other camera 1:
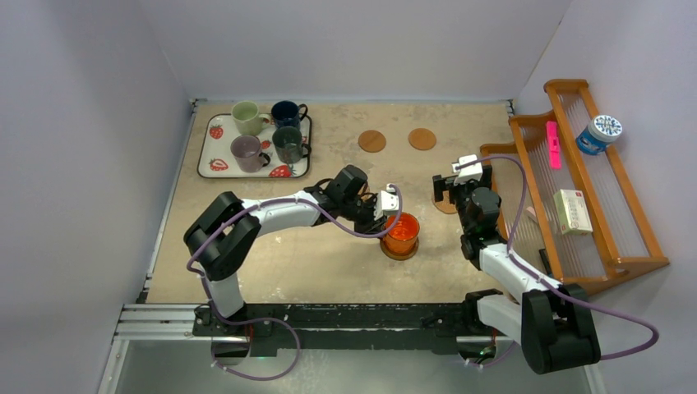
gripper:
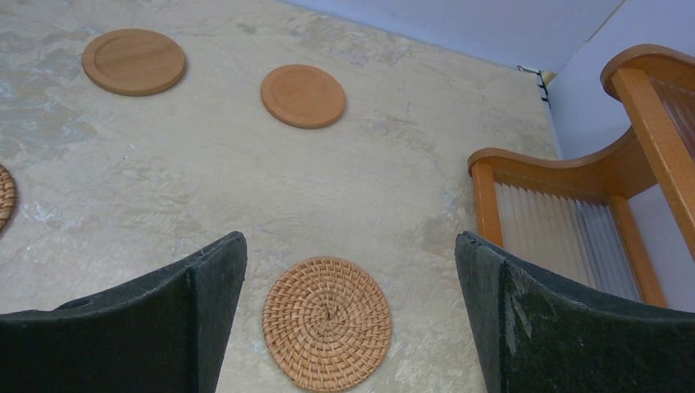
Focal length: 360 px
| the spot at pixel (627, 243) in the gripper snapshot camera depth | 363 mm |
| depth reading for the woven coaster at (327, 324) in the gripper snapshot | 265 mm |
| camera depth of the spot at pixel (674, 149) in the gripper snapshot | 216 mm |
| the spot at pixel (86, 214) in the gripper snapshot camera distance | 269 mm |
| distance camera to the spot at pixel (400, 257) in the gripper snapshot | 315 mm |
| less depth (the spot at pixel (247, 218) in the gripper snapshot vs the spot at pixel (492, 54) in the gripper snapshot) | The spot at pixel (247, 218) in the gripper snapshot |
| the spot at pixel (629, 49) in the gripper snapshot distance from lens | 253 mm |
